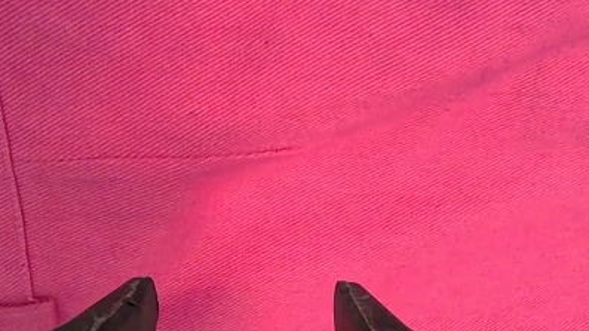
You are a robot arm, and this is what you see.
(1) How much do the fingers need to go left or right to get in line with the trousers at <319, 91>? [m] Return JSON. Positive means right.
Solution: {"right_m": 0.023}
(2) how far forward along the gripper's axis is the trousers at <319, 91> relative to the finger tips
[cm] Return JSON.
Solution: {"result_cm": 8.6}
